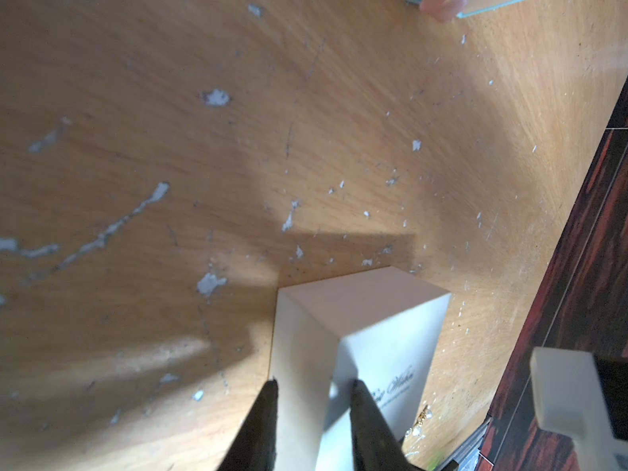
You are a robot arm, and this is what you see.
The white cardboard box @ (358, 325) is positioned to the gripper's right.
